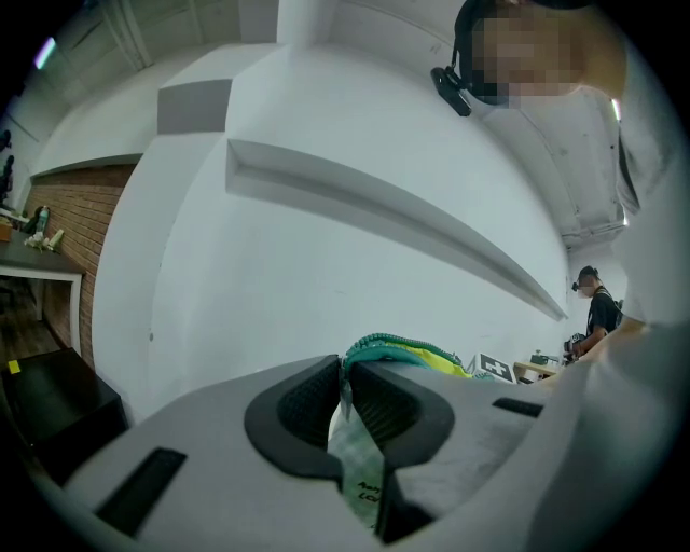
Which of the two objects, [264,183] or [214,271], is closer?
[214,271]

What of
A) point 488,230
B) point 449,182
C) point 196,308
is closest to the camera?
point 196,308

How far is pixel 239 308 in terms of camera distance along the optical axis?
1.789 feet

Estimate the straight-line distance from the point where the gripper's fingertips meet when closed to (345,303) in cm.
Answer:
54.1

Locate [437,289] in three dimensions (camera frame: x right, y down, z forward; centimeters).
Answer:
(48.1, 7.3, 77.3)

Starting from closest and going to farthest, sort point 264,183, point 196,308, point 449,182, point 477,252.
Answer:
point 196,308, point 264,183, point 449,182, point 477,252

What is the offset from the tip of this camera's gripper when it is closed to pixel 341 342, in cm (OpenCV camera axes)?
(-2.0, 21.8, 51.9)

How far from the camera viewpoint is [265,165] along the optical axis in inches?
22.63

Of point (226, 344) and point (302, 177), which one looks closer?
point (226, 344)

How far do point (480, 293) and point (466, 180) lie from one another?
70.2cm

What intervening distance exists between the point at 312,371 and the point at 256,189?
74.6cm

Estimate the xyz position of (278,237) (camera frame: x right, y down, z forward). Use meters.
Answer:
(-0.256, -0.148, 0.602)

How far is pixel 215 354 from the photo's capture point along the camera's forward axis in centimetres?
50.2

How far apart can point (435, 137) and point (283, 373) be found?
1.185m

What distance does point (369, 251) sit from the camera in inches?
27.23

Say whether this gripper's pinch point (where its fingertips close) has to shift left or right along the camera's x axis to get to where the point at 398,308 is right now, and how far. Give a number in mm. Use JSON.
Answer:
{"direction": "right", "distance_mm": 237}

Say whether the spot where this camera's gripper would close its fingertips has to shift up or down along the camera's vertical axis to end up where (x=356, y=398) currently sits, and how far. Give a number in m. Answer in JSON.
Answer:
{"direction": "down", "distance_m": 0.030}

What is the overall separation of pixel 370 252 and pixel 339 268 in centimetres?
15.7

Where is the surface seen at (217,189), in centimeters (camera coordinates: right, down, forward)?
(-49.0, -33.4, 49.0)

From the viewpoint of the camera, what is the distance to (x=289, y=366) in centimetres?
8.7

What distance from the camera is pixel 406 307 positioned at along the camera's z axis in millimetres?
717

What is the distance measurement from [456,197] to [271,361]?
110.8cm

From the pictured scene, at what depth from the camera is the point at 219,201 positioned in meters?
0.528

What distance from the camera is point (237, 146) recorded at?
0.462 m

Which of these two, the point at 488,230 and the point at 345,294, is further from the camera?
the point at 488,230

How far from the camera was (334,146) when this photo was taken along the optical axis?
0.523 m

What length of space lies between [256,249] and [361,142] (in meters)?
0.605
